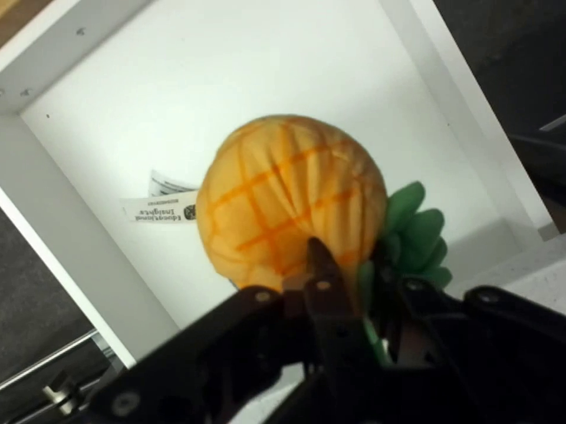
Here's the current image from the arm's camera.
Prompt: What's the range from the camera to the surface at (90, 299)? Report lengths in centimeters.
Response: Approximately 39.9 centimeters.

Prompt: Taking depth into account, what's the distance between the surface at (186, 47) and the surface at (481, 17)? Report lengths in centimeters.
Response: Looks like 84.0 centimeters.

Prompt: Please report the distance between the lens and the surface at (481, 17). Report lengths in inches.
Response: Somewhere near 39.2 inches.

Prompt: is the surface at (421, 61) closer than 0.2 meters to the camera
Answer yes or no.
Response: No

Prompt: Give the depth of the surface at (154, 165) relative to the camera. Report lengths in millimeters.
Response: 449 millimeters or so.

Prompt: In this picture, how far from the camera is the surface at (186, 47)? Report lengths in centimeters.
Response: 41.3 centimeters, roughly.

